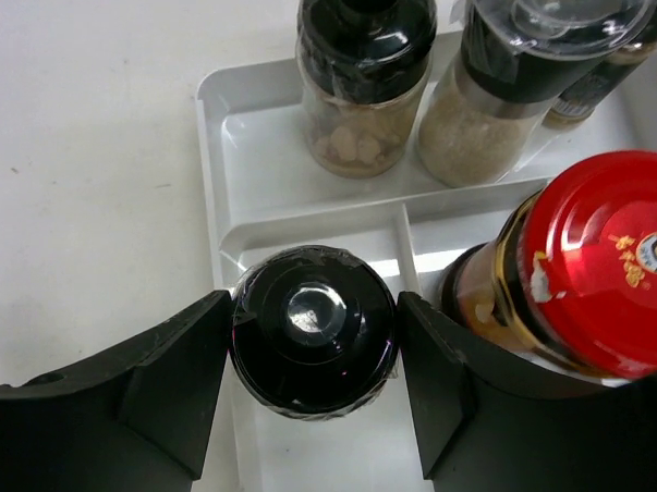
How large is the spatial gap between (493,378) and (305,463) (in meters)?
0.194

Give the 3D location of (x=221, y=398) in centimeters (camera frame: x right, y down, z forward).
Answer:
(-6.2, 8.9, 24.5)

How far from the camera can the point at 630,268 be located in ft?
0.375

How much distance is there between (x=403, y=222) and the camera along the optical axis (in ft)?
0.775

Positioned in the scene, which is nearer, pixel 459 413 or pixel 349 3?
pixel 459 413

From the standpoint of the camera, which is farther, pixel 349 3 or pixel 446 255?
pixel 446 255

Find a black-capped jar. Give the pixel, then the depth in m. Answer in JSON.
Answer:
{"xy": [312, 315], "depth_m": 0.124}

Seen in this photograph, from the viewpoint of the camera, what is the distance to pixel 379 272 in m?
0.256

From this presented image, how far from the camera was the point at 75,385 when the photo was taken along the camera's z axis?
0.222 ft

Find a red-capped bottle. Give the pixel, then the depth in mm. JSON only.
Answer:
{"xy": [613, 260], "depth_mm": 115}

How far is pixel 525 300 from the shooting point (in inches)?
5.02

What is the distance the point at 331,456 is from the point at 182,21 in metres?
0.308

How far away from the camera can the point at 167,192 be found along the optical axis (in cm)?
27.6

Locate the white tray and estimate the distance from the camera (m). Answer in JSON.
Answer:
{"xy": [250, 167], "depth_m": 0.274}

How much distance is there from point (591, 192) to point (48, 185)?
30.8 centimetres

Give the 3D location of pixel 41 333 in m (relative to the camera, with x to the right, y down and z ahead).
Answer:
(-0.178, 0.054, 0.259)

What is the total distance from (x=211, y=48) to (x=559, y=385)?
1.010ft

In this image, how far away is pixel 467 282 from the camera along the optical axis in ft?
0.631

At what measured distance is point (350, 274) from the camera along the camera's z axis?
134 millimetres

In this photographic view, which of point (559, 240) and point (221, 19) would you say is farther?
point (221, 19)
